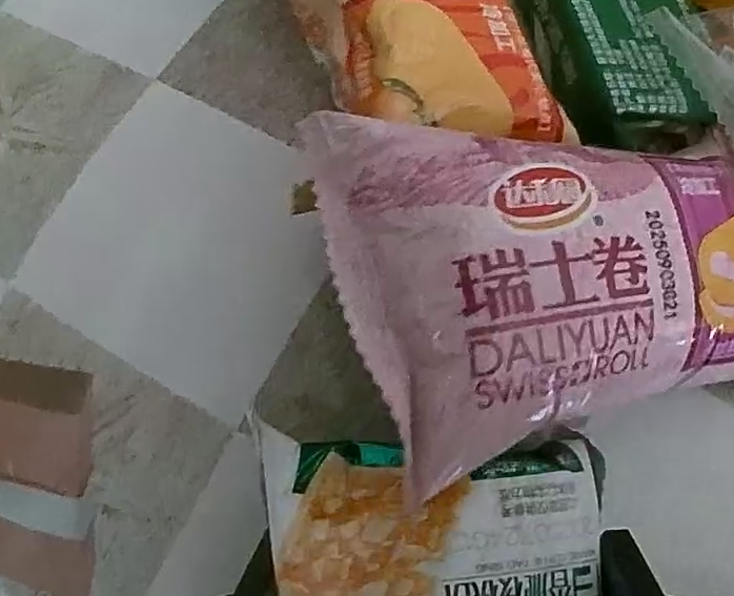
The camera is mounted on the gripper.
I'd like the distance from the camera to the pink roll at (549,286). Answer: Roughly 9.6 cm.
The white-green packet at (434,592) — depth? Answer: About 9.5 cm.
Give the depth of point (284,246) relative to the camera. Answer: I'd say 14.1 cm.
